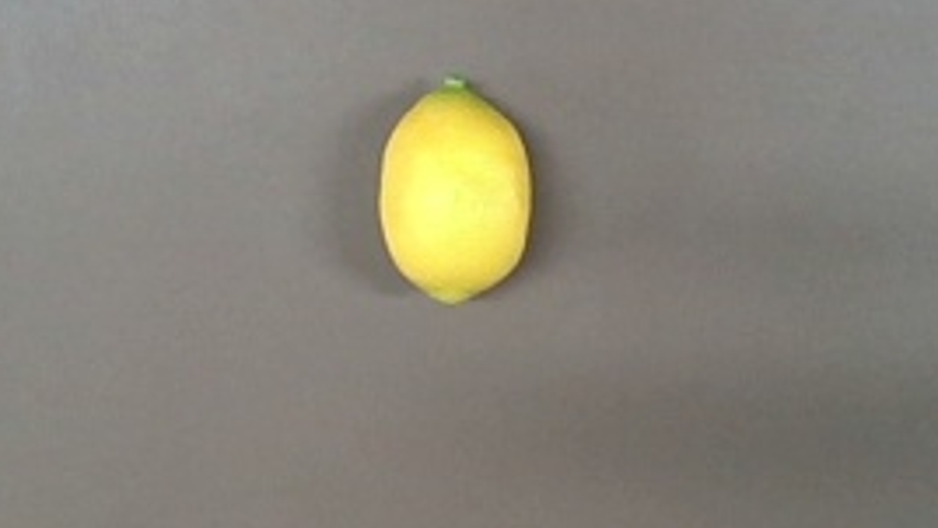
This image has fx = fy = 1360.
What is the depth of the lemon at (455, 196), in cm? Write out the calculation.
Actual span ≈ 7.5 cm
Edge pixels: (392, 133), (521, 262)
Span in the image = sqrt((521 - 392)^2 + (262 - 133)^2) = 182 px
Depth = focal length * actual span / span in the image = 1360 * 7.5 / 182 = 56.0 cm
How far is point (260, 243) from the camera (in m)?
0.603
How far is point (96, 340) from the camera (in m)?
0.607
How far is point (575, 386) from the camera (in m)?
0.611
